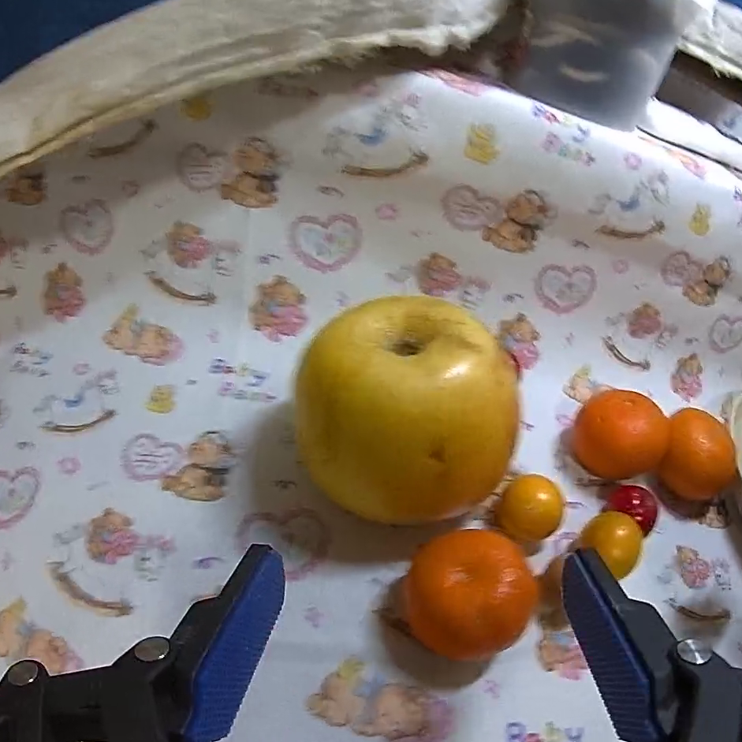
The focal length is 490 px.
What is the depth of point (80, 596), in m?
0.141
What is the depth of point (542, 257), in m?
0.242
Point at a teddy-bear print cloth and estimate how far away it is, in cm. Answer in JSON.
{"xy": [52, 445], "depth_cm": 17.8}
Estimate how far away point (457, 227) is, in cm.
22.7
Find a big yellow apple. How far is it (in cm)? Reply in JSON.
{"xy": [407, 395], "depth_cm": 14.8}
